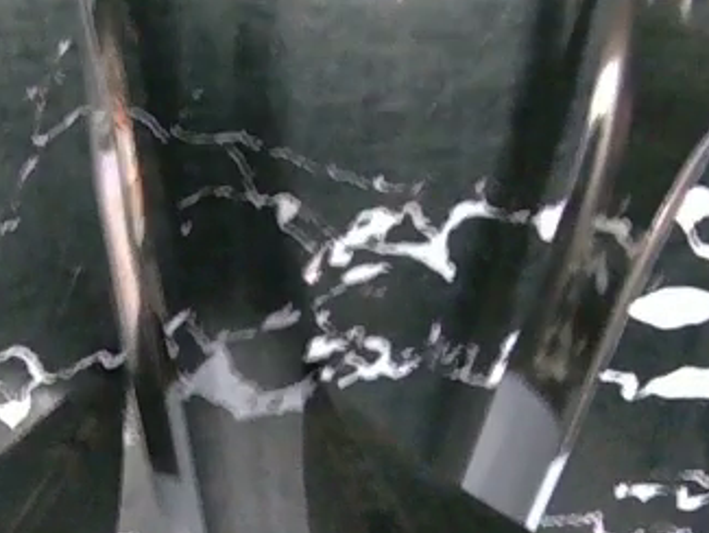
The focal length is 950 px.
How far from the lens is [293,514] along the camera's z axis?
0.536 feet

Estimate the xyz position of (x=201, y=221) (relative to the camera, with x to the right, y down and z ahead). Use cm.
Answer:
(-2.3, -0.7, 13.6)

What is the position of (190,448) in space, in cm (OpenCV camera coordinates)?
(-2.7, 3.0, 15.3)

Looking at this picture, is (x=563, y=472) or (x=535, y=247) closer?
(x=535, y=247)

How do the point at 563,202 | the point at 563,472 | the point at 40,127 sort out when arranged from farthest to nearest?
the point at 563,472 → the point at 563,202 → the point at 40,127

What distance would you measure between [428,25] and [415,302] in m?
0.043

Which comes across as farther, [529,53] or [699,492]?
[699,492]

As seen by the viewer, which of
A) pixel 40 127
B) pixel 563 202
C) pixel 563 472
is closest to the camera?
pixel 40 127

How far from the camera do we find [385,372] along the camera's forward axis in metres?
0.154

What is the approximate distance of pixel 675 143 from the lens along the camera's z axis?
5.73 inches

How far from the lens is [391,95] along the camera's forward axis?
0.439ft

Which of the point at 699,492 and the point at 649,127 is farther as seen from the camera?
the point at 699,492

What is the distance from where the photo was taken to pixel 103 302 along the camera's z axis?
13.9 cm

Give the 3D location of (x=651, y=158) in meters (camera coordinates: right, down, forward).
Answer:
(0.043, -0.016, 0.146)

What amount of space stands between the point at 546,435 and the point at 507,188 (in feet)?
0.147

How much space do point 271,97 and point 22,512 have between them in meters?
0.068

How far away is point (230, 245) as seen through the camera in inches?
5.47

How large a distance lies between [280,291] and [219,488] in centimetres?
3.8

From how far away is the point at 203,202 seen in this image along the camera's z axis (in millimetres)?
135

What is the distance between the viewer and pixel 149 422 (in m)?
0.149

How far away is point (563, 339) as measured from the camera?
157 millimetres

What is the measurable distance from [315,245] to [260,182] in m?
0.013
